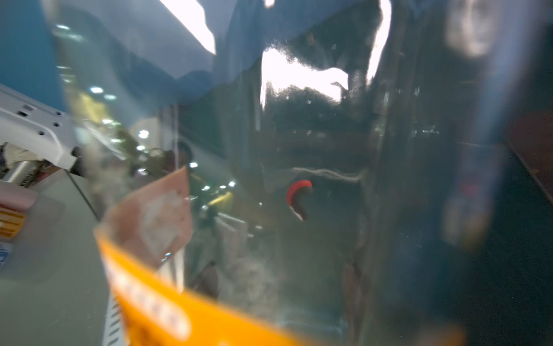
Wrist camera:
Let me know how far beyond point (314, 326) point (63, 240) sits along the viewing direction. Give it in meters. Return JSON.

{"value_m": 0.339}

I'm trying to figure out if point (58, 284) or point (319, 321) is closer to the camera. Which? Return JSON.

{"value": "point (319, 321)"}

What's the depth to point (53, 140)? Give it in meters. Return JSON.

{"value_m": 0.294}

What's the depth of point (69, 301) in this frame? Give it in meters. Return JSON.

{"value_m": 0.356}

